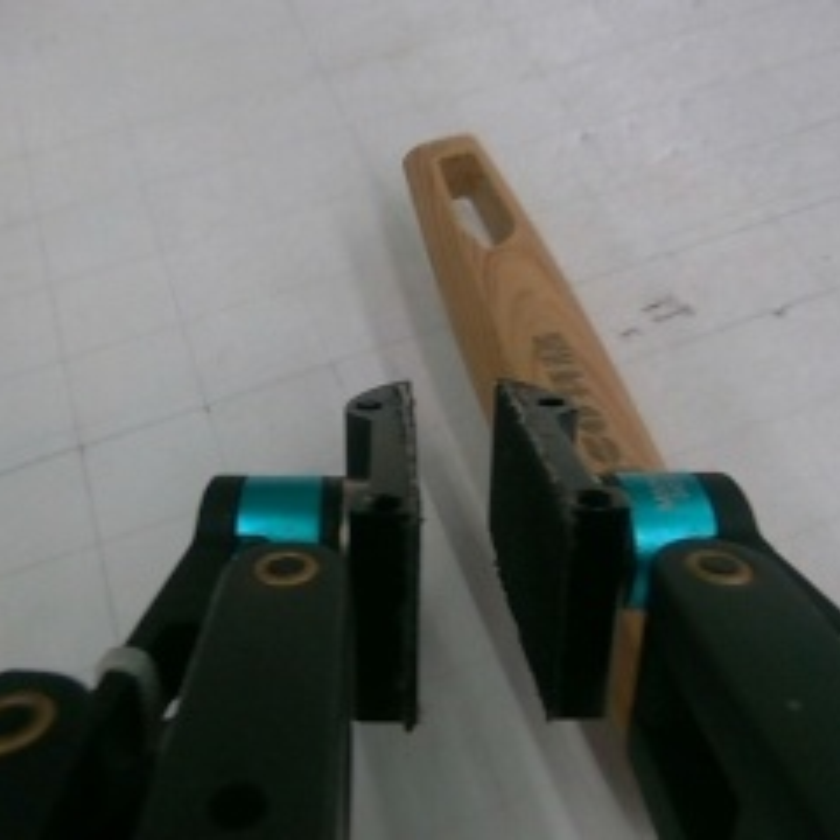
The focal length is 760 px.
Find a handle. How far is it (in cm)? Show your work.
Position in the image: (526, 337)
Edges: (462, 348), (567, 291)
Size in the image = √((567 - 462)² + (348 - 291)²) = 119 px
True size ≈ 1.9 cm
Distance = focal length × true size / size in the image = 760 × 1.9 / 119 = 12.1 cm
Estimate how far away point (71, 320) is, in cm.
15.0
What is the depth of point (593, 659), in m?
0.07
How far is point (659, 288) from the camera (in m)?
0.15
